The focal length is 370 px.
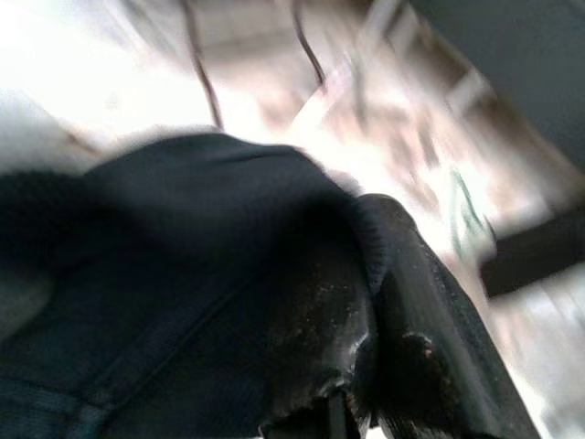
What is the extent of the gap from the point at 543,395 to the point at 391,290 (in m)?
1.096

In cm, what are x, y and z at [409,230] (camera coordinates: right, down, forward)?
(2.1, 0.3, 6.7)

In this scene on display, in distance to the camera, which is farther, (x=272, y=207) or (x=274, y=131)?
(x=274, y=131)

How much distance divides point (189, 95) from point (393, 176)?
24.10 inches

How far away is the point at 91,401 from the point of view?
86mm

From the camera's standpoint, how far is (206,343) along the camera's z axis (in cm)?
8.9

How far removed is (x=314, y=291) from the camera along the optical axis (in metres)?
0.059

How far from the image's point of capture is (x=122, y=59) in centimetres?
95.0

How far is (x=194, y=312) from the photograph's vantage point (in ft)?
0.298

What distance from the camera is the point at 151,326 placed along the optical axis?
91 mm

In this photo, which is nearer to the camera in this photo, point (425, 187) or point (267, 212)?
point (267, 212)

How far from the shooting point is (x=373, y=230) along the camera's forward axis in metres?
0.065

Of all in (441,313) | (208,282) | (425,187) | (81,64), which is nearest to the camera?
(441,313)

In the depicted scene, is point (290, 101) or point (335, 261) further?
point (290, 101)

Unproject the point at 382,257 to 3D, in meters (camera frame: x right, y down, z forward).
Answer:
(0.014, 0.007, 0.061)

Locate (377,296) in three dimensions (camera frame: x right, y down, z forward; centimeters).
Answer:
(1.3, 1.3, 5.8)

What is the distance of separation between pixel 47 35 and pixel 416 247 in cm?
116.6

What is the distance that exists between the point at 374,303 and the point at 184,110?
978mm

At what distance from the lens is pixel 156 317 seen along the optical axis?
0.300 ft

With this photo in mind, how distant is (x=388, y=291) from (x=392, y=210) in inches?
0.69

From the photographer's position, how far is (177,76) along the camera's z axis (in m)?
0.981

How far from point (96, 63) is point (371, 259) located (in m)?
1.085

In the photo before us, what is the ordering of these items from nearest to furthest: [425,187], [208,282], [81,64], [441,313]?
[441,313]
[208,282]
[81,64]
[425,187]
